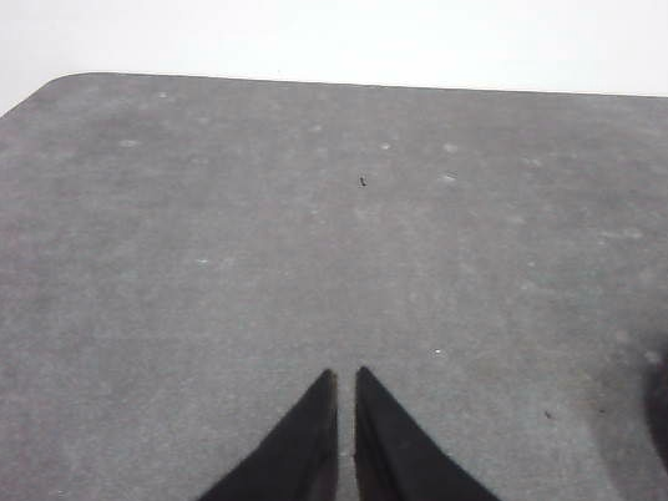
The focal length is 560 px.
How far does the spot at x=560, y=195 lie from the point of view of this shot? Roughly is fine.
481 millimeters.
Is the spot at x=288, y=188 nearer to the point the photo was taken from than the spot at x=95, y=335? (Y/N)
N.
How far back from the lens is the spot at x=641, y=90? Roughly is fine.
741 millimeters.
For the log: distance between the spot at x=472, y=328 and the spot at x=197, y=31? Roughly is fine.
526 millimeters.
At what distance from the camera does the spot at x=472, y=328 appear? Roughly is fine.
327 millimeters.
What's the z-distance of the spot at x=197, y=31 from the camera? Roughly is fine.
680 millimeters.
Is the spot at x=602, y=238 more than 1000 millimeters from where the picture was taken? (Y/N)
N.
